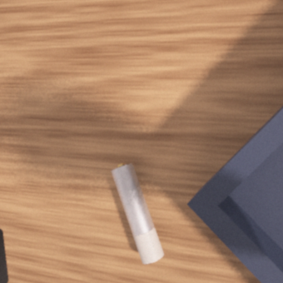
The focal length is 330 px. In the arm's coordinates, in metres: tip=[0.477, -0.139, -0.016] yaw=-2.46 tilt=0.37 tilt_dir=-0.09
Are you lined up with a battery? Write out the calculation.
Battery: pixel (137, 213)
Spot straight below the gripper: (191, 211)
Offset right in the image ≈ -0.022 m
Offset up in the image ≈ 0.000 m
Image right, in the arm's axes = (cos(yaw), sin(yaw)) = (cos(-2.46), sin(-2.46)) = (-0.777, -0.630)
Image up, in the arm's axes = (-sin(yaw), cos(yaw)) = (0.630, -0.777)
Move = offset right · image right + offset up · image up = -0.022 · (-0.777, -0.630) + 0.000 · (0.630, -0.777) = (0.017, 0.014) m
Target = tip + move = (0.477, -0.139) + (0.017, 0.014) = (0.494, -0.125) m
Distance to move = √(0.017² + 0.014²) = 0.022 m
Lined up (within 0.02 m)? 0.022 ≥ 0.02, so no
